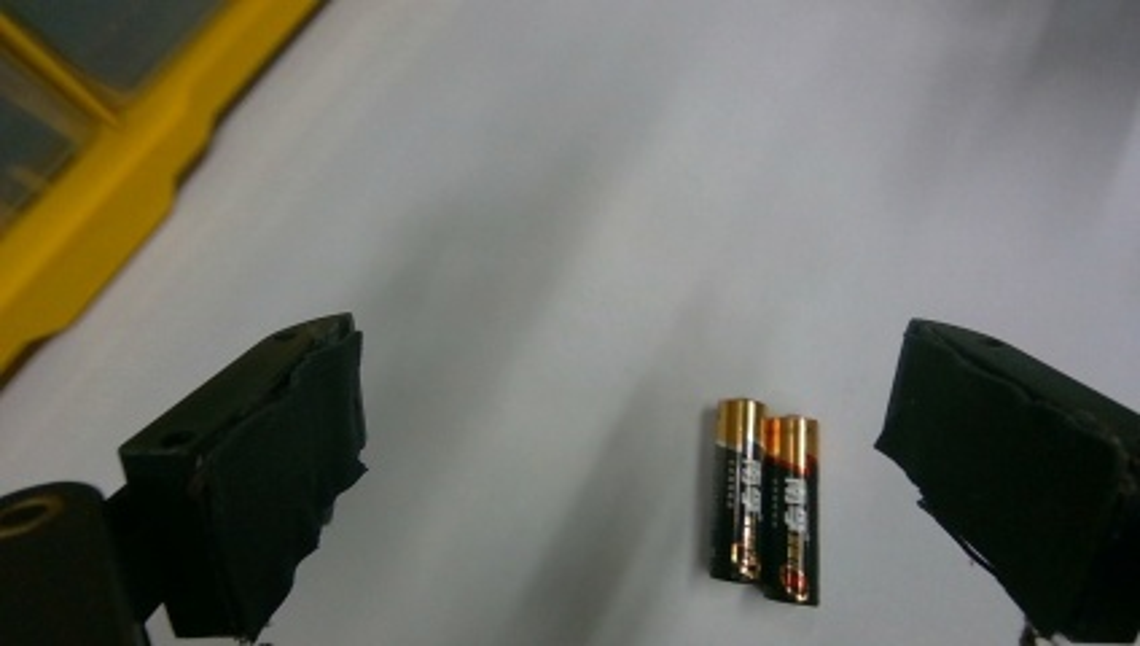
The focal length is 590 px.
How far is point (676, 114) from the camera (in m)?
0.21
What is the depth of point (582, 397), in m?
0.18
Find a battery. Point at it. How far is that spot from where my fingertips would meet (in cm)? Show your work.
Where the fingertips would meet: pixel (619, 362), depth ≈ 11.4 cm
Battery: pixel (735, 555), depth ≈ 15.2 cm
Forward = object depth - fingertip depth = 15.2 - 11.4 = 3.8 cm
Right of the fingertips ≈ 3.4 cm
Down from the fingertips ≈ 5.3 cm
Straight-line distance = sqrt(forward^2 + right^2 + down^2) = sqrt(3.8^2 + 3.4^2 + 5.3^2) = 7.4 cm
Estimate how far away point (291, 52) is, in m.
0.22
